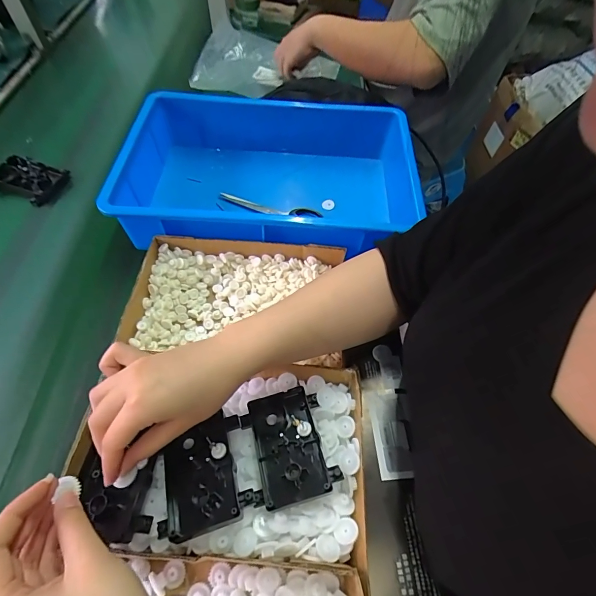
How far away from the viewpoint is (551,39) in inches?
59.04

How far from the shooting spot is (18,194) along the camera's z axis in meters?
0.55

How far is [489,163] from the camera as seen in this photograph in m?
1.29

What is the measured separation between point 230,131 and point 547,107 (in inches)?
42.69

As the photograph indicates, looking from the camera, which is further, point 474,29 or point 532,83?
point 532,83

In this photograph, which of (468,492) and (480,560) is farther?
(468,492)

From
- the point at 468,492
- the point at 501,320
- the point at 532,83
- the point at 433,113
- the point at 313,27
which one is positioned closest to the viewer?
the point at 501,320

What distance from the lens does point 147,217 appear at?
438 mm

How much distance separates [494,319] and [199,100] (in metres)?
0.53

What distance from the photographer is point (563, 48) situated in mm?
1525

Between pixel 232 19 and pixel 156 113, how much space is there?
423 mm

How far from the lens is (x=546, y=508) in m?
0.35

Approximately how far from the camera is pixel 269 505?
1.005 feet

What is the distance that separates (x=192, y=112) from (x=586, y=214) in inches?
21.85

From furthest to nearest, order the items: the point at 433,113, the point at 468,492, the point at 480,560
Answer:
the point at 433,113 → the point at 468,492 → the point at 480,560

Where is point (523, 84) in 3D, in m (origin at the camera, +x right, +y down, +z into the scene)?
(0.733, -0.695, 1.162)

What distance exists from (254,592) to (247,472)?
0.304ft

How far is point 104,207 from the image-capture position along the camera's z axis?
1.402 ft

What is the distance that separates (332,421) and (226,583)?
16.6 cm

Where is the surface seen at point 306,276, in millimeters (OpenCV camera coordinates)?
(11, -29, 473)

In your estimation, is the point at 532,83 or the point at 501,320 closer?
the point at 501,320

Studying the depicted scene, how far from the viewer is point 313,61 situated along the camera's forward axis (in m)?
0.69

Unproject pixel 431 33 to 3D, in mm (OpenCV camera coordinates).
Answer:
(192, -381, 515)
